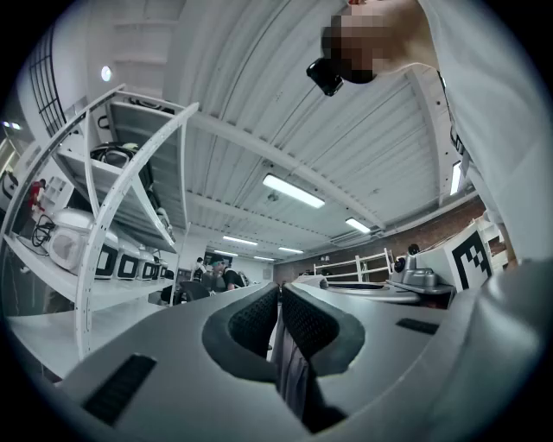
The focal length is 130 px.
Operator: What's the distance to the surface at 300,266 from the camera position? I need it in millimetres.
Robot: Somewhere near 5268 millimetres.
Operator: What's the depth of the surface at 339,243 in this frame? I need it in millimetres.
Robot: Roughly 4591 millimetres from the viewpoint.
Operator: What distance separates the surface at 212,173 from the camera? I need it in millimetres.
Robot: The camera is 2188 millimetres from the surface at 212,173.
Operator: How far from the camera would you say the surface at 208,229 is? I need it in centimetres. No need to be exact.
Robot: 441 centimetres from the camera.
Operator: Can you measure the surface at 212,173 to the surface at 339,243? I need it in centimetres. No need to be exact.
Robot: Looks like 460 centimetres.
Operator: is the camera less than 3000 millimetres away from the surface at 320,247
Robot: Nope
